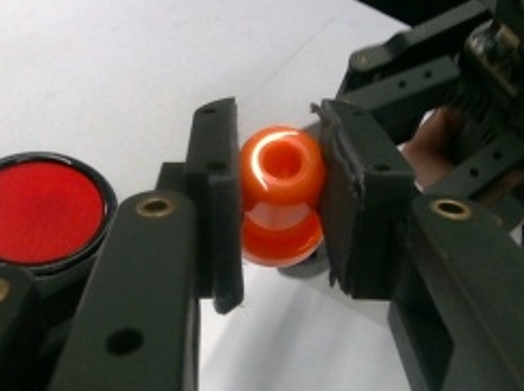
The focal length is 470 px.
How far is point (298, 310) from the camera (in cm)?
22.0
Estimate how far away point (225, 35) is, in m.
0.36
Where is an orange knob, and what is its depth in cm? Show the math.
Position in the image: (281, 167)
Edges: (282, 127), (282, 266)
Size in the image = 266 - 127 = 139 px
Actual size ~ 3.1 cm
Depth = focal length * actual size / size in the image = 470 * 3.1 / 139 = 10.5 cm
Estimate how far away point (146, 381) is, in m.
0.04
